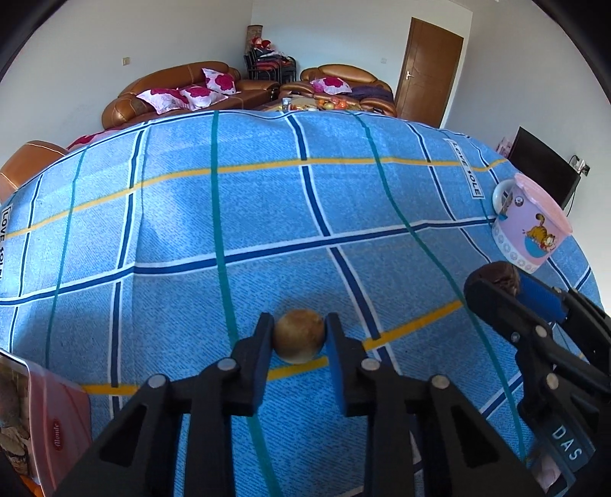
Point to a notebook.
I don't see the notebook anywhere in the frame.

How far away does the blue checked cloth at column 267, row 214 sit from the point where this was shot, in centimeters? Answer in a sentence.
The camera is 17.2 centimetres from the blue checked cloth at column 267, row 214.

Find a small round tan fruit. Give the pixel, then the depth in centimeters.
column 299, row 335, 10.3 centimetres

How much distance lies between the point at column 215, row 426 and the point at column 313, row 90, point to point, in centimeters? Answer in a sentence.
I get 326.2 centimetres.

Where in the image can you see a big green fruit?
I can't tell, because I don't see any big green fruit.

